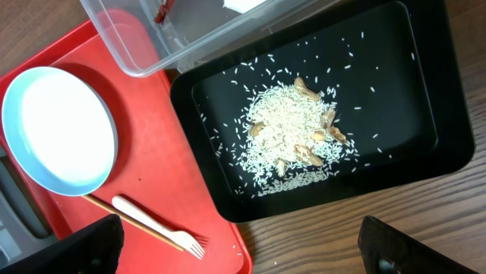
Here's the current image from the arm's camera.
lateral move to align with the wooden chopstick	Left by 235 mm
the red rectangular serving tray at 156,177 depth along approach from fingertips	219 mm
jaw tips to the pale blue plate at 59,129 forward along the approach axis	256 mm
TCP to the shallow black rectangular tray at 414,111 along tool axis	179 mm
forward reach from the jaw tips to the wooden chopstick	229 mm
